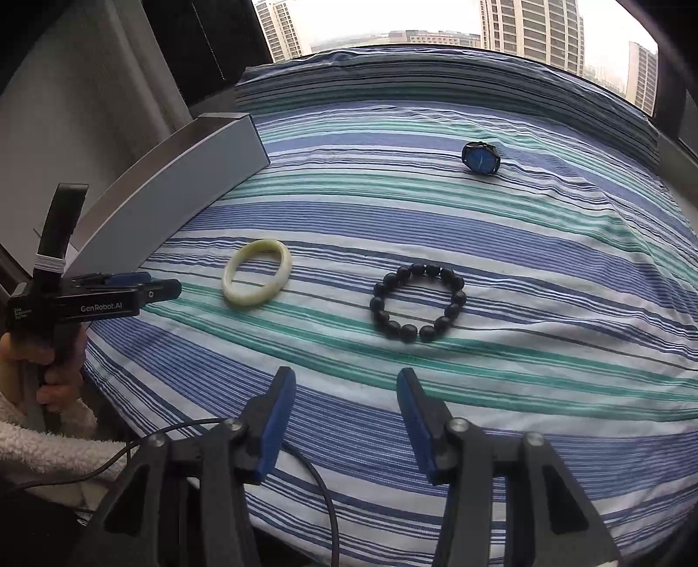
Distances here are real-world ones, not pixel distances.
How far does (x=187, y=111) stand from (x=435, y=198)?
0.909 m

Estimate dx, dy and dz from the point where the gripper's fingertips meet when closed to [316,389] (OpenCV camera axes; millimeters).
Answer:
(-23, 29, 60)

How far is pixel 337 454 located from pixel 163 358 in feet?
0.664

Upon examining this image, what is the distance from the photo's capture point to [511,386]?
0.159 metres

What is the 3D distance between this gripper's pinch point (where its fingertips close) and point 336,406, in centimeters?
6.3

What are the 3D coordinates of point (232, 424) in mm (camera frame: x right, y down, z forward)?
(-37, 41, 76)

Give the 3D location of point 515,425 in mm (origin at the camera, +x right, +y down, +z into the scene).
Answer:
(118, 87, 143)

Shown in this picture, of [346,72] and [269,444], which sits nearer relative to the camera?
[269,444]

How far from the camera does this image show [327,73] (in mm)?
480

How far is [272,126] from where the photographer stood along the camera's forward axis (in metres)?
0.517

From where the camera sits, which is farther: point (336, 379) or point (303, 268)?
point (303, 268)

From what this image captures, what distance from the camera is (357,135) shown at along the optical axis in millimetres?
393

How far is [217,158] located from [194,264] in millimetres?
171

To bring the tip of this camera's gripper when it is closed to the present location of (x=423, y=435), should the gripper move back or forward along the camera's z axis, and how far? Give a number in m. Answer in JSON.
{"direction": "back", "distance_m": 0.051}

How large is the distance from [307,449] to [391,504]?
2.76 inches

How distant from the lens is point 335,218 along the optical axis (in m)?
0.284

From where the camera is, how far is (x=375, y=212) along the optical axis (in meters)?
0.277

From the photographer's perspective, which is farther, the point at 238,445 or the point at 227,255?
the point at 227,255

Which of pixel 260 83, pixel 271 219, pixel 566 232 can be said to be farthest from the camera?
pixel 260 83

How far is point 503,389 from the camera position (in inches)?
6.28

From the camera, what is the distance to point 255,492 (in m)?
0.152

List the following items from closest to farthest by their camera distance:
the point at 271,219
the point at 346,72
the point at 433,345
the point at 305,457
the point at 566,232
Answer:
the point at 305,457 → the point at 433,345 → the point at 566,232 → the point at 271,219 → the point at 346,72

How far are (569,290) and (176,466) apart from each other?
29.4 cm

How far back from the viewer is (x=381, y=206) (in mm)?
281

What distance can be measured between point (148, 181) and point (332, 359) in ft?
1.139

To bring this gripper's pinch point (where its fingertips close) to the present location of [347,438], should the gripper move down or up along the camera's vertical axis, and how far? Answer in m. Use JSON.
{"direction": "down", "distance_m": 0.057}

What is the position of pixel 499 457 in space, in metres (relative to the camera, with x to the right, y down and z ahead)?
(0.049, 0.050, 0.064)
